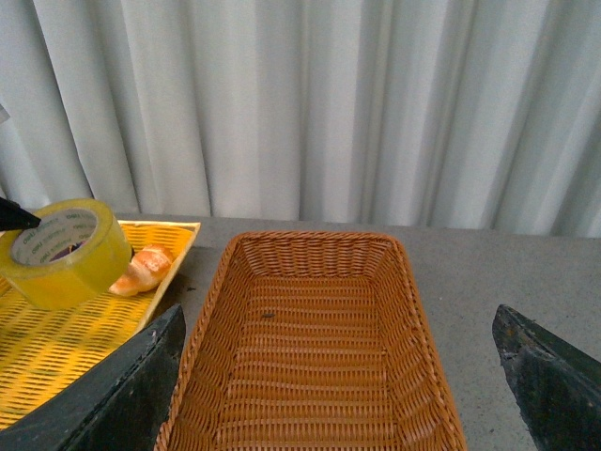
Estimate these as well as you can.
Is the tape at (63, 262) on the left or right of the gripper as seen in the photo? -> Left.
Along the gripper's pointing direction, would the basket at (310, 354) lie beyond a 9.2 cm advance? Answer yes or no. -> Yes.
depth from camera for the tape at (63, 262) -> 31.3 cm.
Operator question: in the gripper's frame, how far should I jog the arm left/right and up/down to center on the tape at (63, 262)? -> Left 20.9 cm; down 11.1 cm.
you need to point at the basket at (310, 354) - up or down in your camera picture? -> Down.
